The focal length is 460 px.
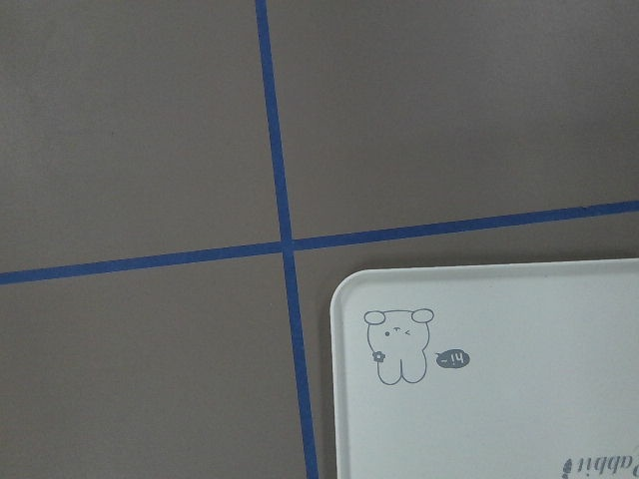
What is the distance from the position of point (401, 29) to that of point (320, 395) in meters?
0.334

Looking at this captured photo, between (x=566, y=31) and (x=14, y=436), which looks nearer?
(x=14, y=436)

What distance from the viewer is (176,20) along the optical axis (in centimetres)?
42.2

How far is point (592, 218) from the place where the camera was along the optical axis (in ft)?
1.341

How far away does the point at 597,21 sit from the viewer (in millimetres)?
426

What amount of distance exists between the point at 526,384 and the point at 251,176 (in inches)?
11.67

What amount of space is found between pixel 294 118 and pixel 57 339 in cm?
28.0

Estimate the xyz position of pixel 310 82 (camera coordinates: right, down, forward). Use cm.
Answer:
(-0.9, -14.4, 41.8)

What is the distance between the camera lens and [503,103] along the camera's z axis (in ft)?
1.371

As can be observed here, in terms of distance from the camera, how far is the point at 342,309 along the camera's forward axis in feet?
1.298

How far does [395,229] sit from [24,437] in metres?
0.361

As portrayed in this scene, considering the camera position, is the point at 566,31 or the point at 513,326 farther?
the point at 566,31

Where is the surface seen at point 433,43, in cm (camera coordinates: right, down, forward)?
(10.3, -18.1, 42.2)

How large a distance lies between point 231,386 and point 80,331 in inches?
5.41

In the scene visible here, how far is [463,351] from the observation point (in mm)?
395

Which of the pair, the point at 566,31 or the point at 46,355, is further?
the point at 566,31

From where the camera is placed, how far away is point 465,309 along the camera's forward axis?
0.398 metres

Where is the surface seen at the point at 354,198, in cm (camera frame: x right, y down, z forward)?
(3.1, -3.9, 40.9)

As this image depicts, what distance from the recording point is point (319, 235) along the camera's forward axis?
405mm

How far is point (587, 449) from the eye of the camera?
38.8 centimetres

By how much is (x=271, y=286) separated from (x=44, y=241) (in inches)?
7.92
